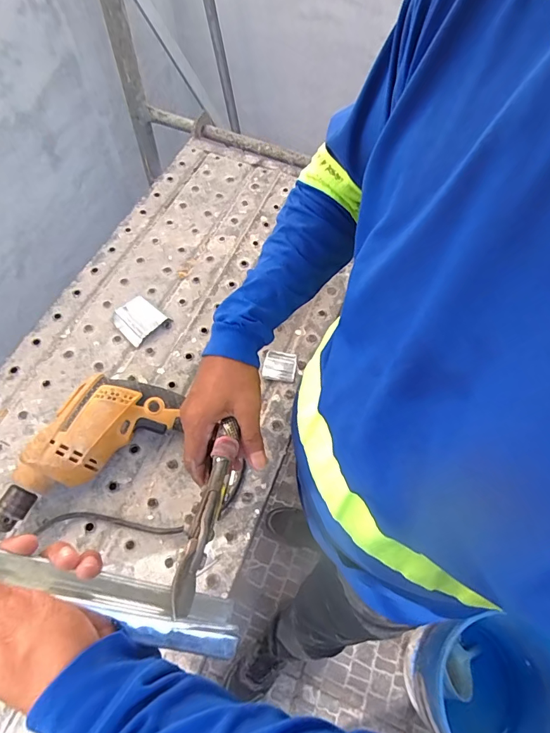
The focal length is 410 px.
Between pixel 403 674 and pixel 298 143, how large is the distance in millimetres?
1579

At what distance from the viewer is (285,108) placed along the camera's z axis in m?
1.156

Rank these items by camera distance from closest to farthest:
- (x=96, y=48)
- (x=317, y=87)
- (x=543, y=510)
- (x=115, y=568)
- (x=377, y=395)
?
1. (x=543, y=510)
2. (x=377, y=395)
3. (x=115, y=568)
4. (x=96, y=48)
5. (x=317, y=87)

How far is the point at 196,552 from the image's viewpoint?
0.300 meters

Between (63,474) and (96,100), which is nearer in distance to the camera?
(63,474)

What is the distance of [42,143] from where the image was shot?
837 mm

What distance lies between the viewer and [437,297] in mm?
223

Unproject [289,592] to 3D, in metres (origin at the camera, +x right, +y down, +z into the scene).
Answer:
(0.046, 0.696, 1.254)

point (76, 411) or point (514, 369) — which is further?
point (76, 411)

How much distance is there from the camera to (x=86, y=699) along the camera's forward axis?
210mm

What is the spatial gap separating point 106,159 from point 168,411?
85.2cm

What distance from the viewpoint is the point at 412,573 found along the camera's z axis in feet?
1.048

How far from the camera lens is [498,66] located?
193 millimetres

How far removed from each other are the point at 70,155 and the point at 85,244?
21.3 cm

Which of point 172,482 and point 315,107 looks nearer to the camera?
point 172,482

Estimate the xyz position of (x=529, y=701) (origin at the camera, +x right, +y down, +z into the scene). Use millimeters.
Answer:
(693, 912, 1111)

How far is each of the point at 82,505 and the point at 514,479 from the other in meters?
0.467

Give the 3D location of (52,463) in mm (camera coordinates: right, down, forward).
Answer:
(-249, 108, 456)

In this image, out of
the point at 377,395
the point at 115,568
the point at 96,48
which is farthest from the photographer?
the point at 96,48

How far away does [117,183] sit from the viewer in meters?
1.112

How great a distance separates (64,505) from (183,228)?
1.615 feet

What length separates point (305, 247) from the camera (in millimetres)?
404

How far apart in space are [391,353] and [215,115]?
1.208 m
